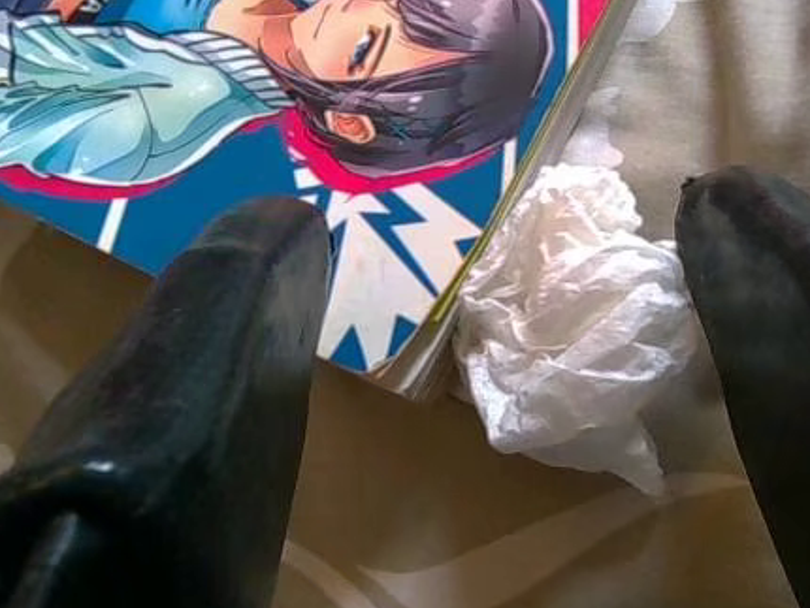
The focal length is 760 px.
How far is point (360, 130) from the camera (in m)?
0.13
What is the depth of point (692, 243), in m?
0.10
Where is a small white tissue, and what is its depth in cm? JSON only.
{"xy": [566, 326], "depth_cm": 10.1}
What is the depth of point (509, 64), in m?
0.13
